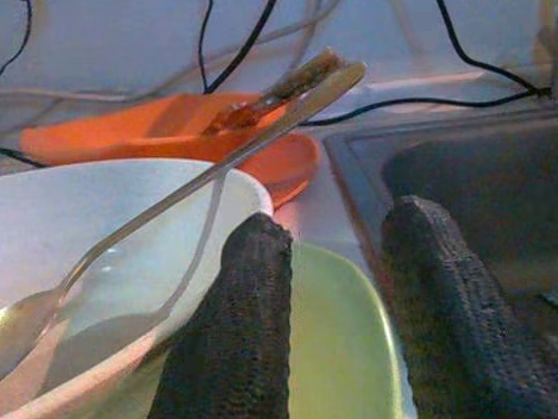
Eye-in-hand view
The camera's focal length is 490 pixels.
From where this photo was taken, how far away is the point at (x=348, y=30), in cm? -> roughly 50.1 centimetres
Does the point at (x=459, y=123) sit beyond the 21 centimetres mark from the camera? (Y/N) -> Y
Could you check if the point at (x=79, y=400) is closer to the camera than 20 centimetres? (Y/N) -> Y
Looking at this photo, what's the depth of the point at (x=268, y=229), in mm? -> roughly 93 millimetres
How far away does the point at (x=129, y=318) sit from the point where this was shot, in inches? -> roughly 6.8 inches
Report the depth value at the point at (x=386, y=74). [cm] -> roughly 52.2 centimetres
